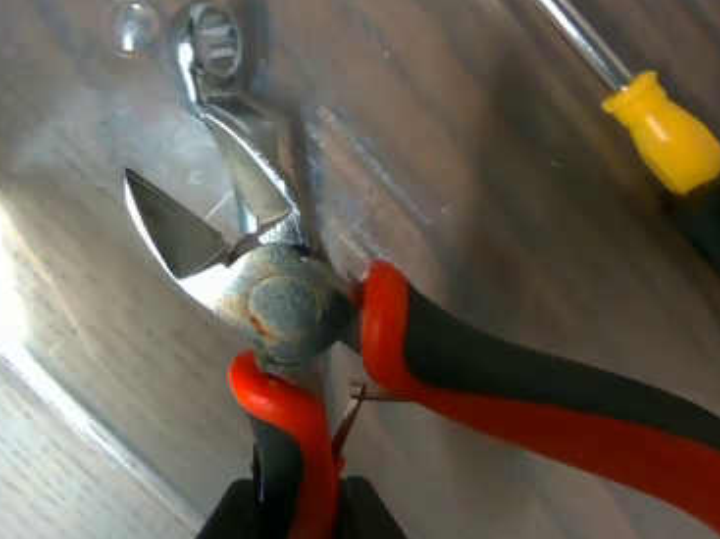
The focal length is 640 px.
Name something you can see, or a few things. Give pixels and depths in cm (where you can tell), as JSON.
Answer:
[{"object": "wrench", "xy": [232, 95], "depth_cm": 13.9}, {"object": "side cutters", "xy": [460, 391]}]

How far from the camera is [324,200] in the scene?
145mm

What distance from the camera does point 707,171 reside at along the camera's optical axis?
133 mm

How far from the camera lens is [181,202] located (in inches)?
5.67

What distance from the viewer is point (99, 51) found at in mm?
138

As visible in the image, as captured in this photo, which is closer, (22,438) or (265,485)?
(265,485)

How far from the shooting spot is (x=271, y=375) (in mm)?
81

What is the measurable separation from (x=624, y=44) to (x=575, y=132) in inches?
0.77

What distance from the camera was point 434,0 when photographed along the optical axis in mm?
137

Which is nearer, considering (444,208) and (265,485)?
(265,485)

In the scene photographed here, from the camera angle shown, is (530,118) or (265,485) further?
(530,118)

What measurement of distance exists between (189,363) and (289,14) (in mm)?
83

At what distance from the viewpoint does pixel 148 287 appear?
0.485 feet

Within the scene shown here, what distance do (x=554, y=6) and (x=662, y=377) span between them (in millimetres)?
86

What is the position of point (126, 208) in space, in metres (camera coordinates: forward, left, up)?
(0.144, 0.055, 0.014)

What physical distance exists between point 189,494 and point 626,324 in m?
0.11

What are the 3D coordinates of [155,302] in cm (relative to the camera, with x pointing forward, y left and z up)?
(14.9, 4.9, -0.8)

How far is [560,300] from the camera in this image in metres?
0.15
